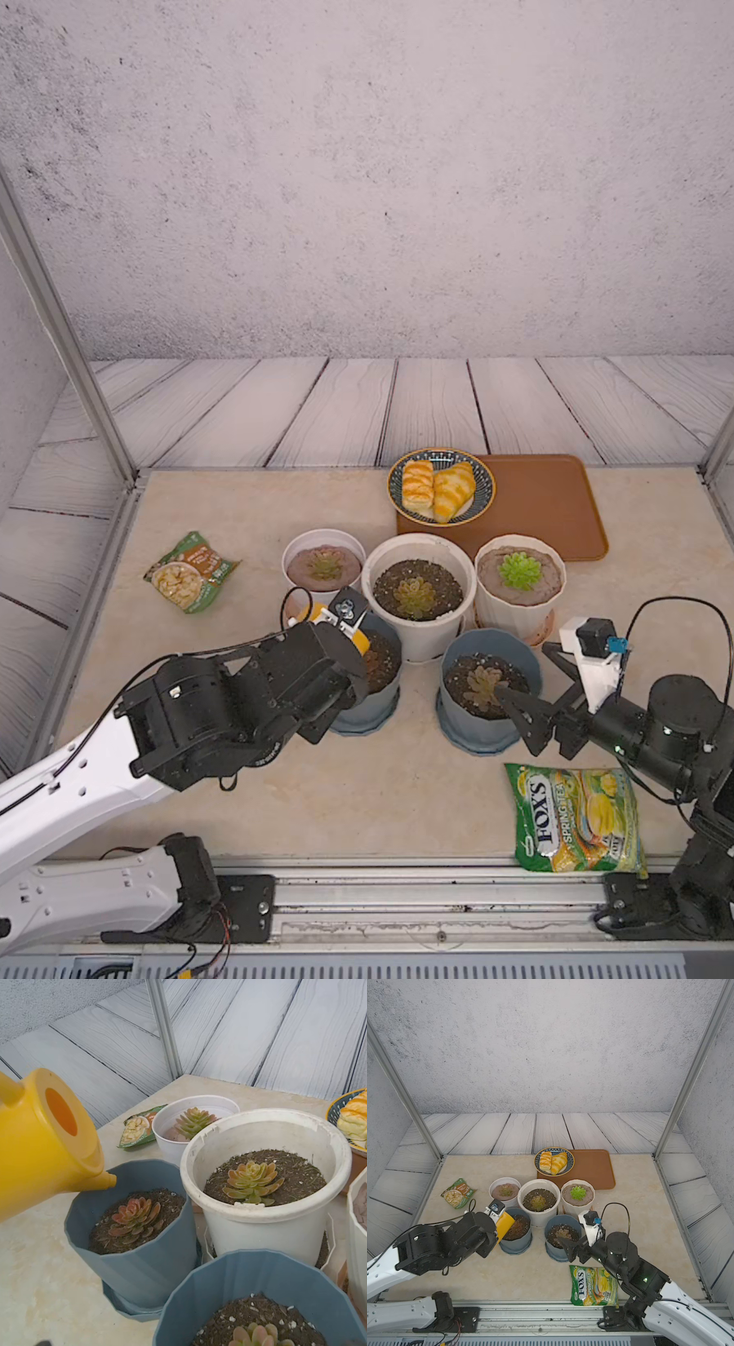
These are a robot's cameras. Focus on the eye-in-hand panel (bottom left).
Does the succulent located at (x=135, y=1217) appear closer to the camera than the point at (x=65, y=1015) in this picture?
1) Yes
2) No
1) Yes
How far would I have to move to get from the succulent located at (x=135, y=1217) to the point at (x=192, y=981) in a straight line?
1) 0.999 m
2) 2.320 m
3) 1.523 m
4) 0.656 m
4) 0.656 m
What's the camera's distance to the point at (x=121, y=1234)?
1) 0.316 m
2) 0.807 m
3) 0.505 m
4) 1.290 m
1) 0.316 m
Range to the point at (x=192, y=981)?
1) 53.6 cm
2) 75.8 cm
2) 75.8 cm
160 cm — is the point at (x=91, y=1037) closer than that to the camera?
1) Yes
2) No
1) Yes
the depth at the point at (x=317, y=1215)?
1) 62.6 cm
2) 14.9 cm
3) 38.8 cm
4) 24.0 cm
4) 24.0 cm
